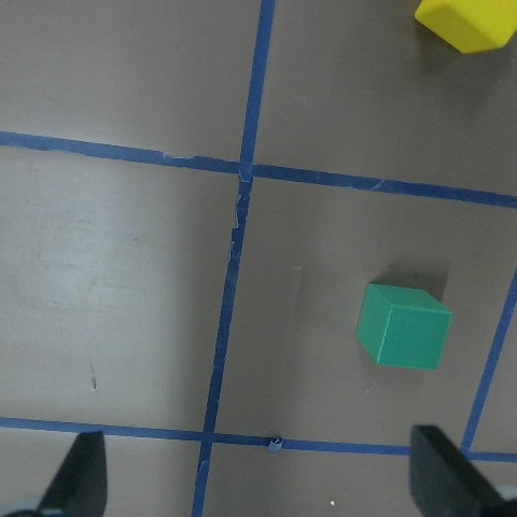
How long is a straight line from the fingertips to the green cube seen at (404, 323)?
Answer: 0.245 meters in a straight line.
